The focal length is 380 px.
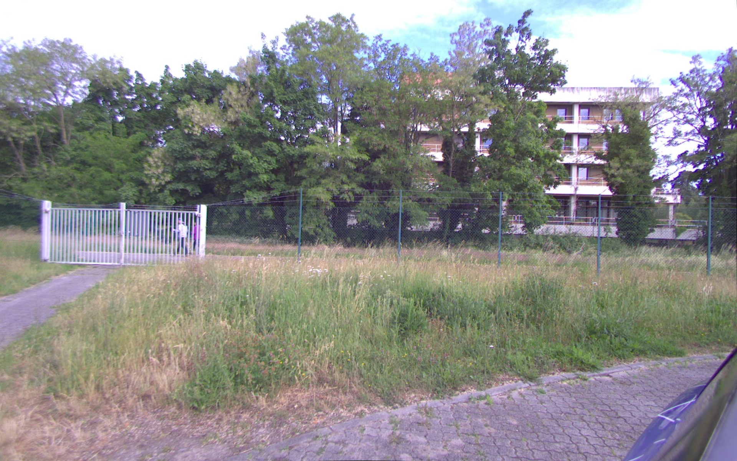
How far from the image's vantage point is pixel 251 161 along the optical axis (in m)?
20.3

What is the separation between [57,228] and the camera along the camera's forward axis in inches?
487

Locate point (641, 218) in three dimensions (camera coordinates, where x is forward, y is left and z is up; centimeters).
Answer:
(2450, -1789, 49)

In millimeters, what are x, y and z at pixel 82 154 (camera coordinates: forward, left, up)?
(24932, 18414, 4516)

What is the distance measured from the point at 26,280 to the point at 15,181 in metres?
19.7

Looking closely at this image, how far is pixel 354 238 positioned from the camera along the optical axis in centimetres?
2475

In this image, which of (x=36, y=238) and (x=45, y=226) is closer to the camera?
(x=45, y=226)

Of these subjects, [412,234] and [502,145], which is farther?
[412,234]

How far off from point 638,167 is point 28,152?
1687 inches

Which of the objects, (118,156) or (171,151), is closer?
(171,151)

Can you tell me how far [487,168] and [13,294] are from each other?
21.1 metres

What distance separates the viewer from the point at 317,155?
19889 millimetres

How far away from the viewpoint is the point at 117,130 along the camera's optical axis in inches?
1010

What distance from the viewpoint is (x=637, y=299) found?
6.22 m

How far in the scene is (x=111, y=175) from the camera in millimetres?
23702

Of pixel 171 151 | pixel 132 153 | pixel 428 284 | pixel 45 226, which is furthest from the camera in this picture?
pixel 132 153

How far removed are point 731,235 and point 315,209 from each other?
25.1m

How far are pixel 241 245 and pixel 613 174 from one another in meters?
25.1

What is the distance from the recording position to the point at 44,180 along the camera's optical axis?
940 inches

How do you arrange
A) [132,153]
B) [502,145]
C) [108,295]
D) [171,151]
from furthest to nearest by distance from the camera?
[132,153], [171,151], [502,145], [108,295]

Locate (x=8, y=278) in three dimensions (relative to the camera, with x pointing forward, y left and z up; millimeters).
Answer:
(8671, 8088, -1141)

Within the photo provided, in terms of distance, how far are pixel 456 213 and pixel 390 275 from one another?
66.3ft

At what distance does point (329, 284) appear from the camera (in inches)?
252
